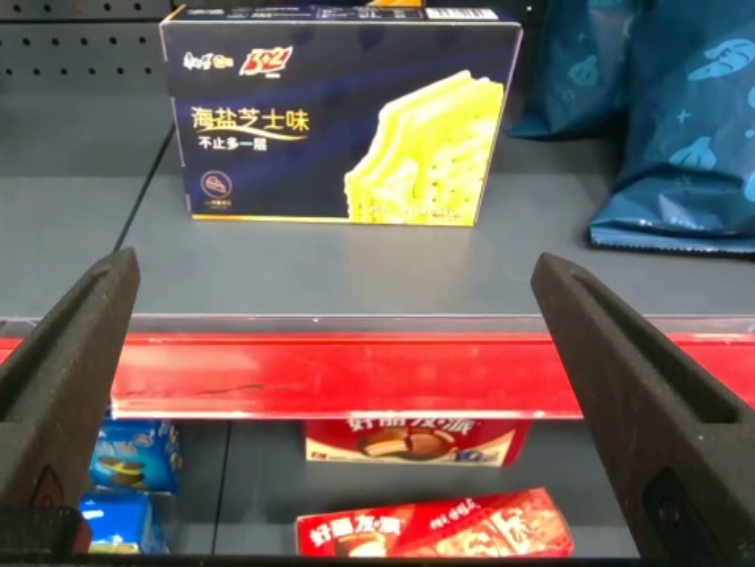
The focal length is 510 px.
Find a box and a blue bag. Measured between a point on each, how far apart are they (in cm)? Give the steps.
Box: pixel (338, 100), depth: about 27.6 cm
Blue bag: pixel (711, 183), depth: about 26.7 cm
Gap in the image plane: about 20.1 cm
Depth gap = 27.6 - 26.7 = 0.9 cm
Straight-line distance = sqrt(gap in the image plane^2 + depth gap^2) = sqrt(20.1^2 + 0.9^2) = 20.1 cm
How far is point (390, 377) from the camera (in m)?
0.247
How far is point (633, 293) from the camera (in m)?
0.263
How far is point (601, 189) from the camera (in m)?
0.349
